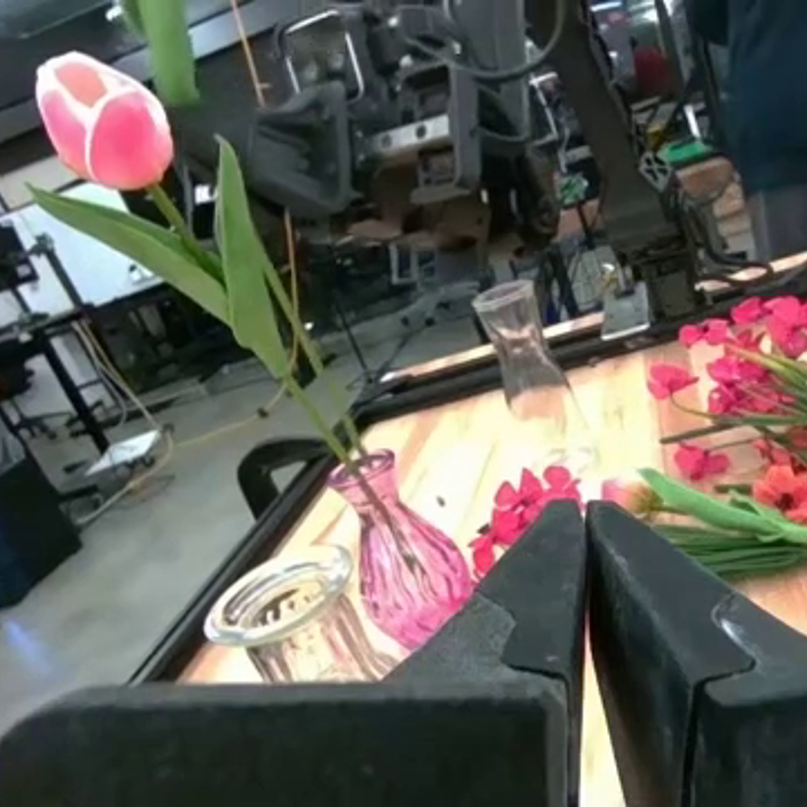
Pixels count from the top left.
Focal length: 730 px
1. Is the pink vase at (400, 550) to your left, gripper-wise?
Yes
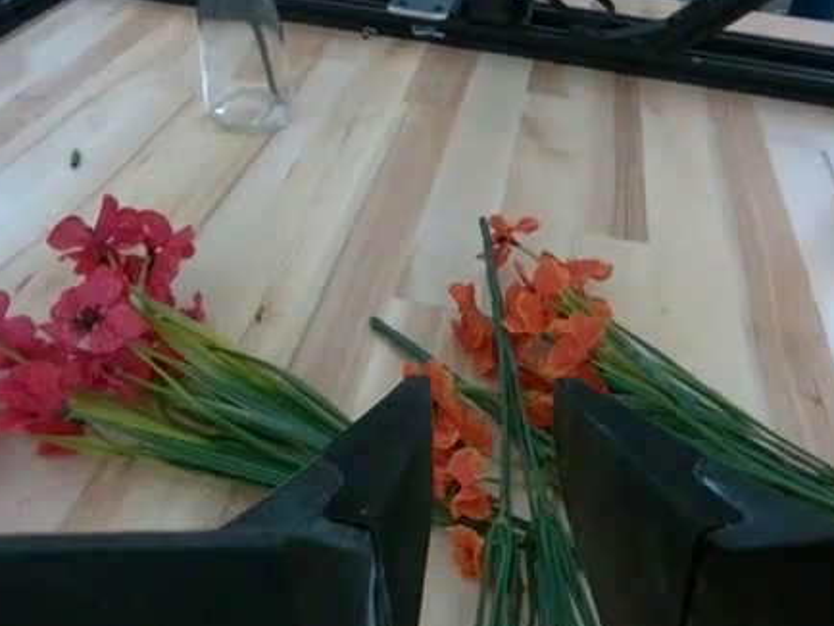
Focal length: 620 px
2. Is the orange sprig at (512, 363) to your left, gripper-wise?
No
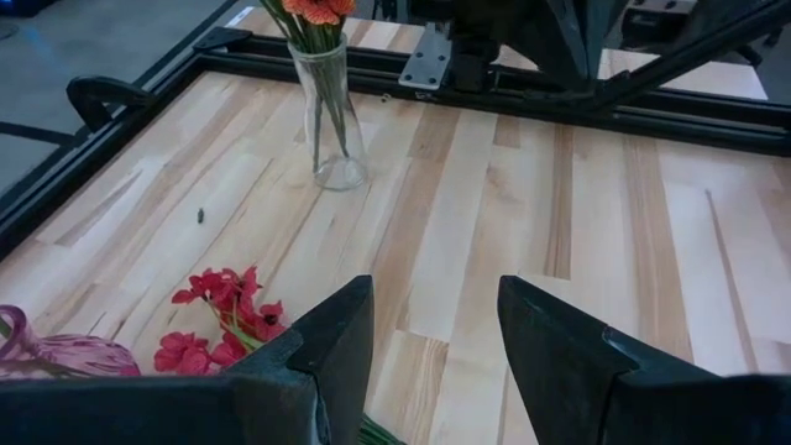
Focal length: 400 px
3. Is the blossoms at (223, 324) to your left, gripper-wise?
Yes
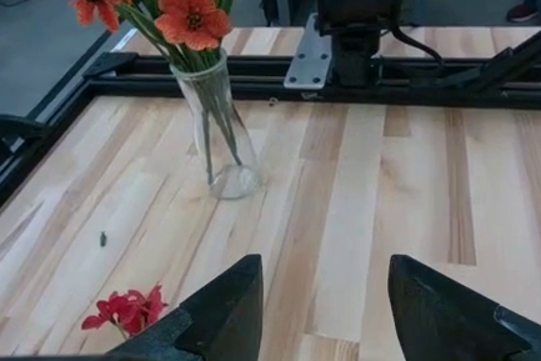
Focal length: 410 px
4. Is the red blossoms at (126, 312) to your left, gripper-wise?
Yes
